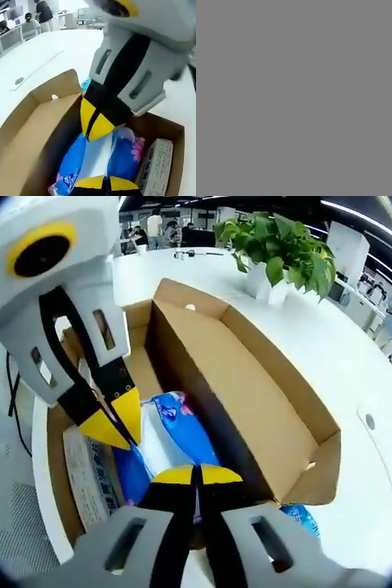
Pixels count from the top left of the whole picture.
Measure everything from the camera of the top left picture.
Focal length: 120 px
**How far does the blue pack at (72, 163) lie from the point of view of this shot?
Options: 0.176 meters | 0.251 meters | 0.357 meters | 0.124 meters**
0.124 meters

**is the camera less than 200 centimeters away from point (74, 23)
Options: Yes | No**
No

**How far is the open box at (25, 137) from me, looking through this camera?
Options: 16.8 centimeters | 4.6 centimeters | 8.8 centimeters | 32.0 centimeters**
16.8 centimeters

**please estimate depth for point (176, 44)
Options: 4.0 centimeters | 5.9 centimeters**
5.9 centimeters

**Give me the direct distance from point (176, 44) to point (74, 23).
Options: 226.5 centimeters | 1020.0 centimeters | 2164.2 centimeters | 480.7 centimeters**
480.7 centimeters

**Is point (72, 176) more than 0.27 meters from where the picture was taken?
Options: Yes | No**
No

